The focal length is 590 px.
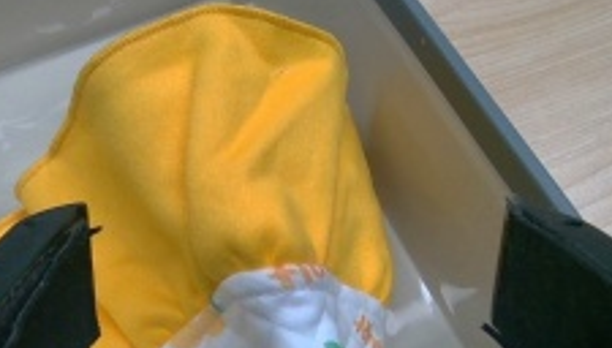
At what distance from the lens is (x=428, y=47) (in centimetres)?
18.3

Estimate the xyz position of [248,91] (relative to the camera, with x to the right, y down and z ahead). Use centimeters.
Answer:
(-1.6, -2.3, 16.3)

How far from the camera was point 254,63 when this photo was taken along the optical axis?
0.544 ft

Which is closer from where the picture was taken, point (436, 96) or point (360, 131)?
point (436, 96)

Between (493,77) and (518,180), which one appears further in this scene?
(493,77)

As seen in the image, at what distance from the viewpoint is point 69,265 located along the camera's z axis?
0.084 metres

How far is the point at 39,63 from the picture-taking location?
27.2cm

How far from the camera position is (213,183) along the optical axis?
14.9 cm

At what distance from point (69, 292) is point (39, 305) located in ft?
0.038

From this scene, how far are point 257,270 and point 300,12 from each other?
5.60 inches

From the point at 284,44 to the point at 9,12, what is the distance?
14.9 centimetres

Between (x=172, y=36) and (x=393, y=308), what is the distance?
131 mm

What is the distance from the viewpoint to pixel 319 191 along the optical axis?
0.542 ft

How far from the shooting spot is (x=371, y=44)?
21.0cm

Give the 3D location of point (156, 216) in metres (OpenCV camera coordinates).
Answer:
(-0.042, 0.012, 0.161)

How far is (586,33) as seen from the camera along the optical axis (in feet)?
1.004

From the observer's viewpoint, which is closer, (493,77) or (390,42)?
(390,42)

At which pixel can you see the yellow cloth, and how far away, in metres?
(216, 178), 0.149 metres
